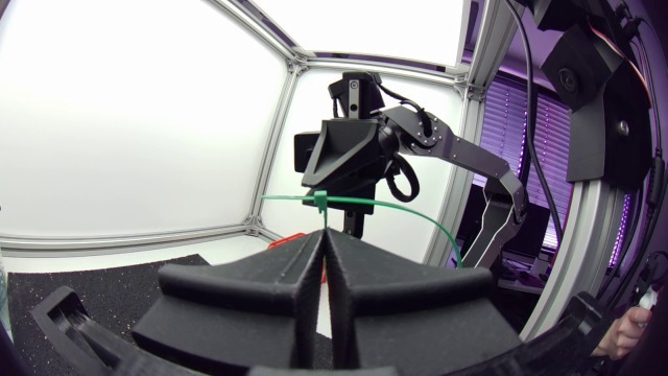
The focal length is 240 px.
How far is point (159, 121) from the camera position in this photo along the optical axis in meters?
0.527

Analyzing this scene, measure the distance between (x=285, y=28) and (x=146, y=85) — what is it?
0.504 metres

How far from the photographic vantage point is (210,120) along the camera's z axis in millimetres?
693

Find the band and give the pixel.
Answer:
[407, 210]

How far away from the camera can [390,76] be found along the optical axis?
2.681 feet

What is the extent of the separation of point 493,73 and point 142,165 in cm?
102.4

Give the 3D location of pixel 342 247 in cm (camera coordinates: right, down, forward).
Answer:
(0.6, 2.5, 7.5)

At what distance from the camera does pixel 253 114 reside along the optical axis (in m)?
0.860

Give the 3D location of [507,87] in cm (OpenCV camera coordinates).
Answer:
(210.0, -95.0, 198.5)

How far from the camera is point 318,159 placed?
0.549 feet

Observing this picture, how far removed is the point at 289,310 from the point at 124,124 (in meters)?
0.648

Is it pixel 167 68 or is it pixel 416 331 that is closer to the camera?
pixel 416 331

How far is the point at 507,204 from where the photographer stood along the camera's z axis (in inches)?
14.17

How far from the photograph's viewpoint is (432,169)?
0.737 metres

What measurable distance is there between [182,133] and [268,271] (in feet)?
2.305

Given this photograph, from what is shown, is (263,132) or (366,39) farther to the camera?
(263,132)

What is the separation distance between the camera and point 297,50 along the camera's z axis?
2.923ft

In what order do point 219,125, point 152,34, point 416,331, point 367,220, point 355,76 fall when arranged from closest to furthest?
1. point 416,331
2. point 355,76
3. point 152,34
4. point 219,125
5. point 367,220
